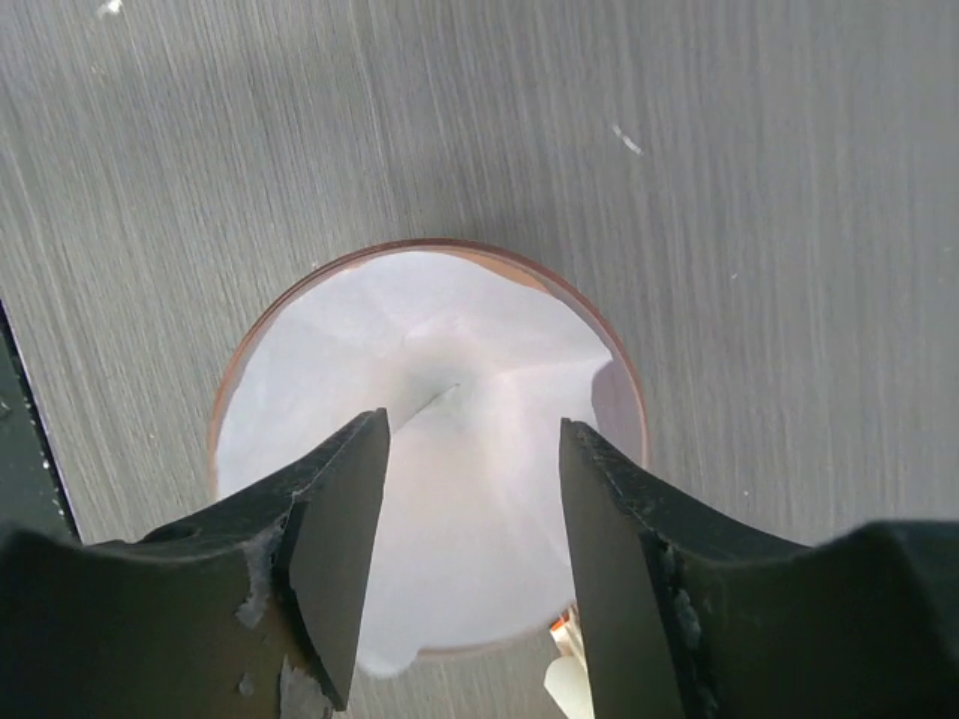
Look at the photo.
Q: Please say distance from gripper finger tip until the white coffee filter located at 435,493.
[A] 3 cm [B] 5 cm
A: [B] 5 cm
